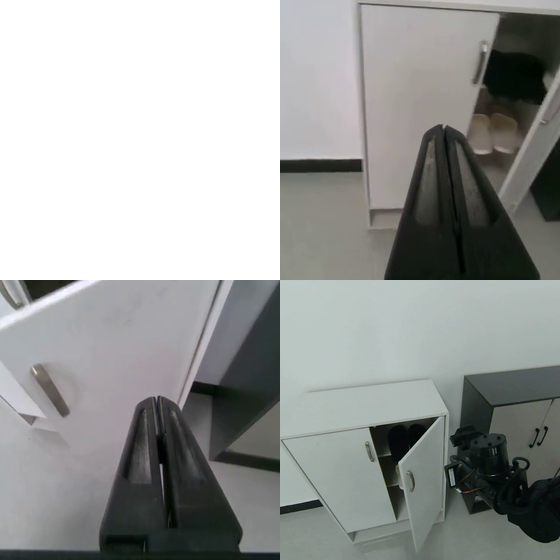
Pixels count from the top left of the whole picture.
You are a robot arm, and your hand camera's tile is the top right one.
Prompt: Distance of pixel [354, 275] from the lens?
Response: 69.2 cm

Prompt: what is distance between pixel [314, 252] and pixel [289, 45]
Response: 48.9 cm

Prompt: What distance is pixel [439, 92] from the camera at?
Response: 46.0 cm

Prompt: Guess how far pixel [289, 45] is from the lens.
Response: 57.1 cm

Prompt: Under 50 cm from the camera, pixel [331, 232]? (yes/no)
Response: no

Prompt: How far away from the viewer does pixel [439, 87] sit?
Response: 45.4 cm

